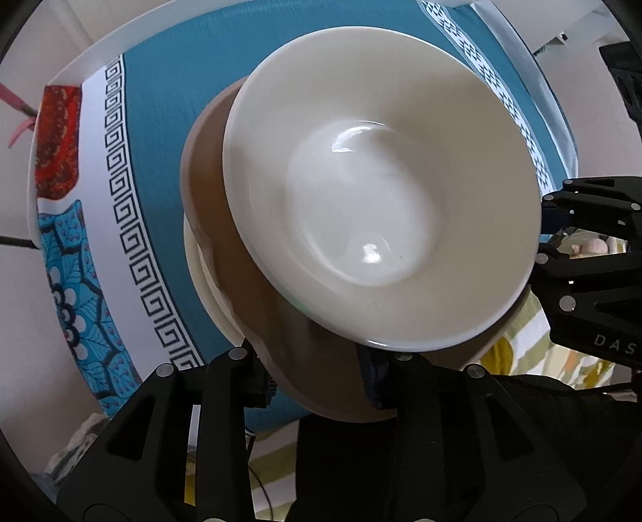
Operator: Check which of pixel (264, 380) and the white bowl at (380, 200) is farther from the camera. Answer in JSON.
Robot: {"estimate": "white bowl at (380, 200)"}
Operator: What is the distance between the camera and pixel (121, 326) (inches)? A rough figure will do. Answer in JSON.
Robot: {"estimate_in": 6}
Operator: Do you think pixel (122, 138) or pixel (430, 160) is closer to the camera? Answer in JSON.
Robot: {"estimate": "pixel (430, 160)"}
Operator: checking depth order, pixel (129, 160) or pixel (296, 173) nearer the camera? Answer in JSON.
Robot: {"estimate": "pixel (296, 173)"}
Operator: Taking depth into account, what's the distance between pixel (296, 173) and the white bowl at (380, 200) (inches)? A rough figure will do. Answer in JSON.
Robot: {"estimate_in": 2}
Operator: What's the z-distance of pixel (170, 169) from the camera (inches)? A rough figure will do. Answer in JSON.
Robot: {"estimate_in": 7}
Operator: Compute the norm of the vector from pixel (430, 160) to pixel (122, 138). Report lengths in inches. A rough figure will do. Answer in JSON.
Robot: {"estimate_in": 10}
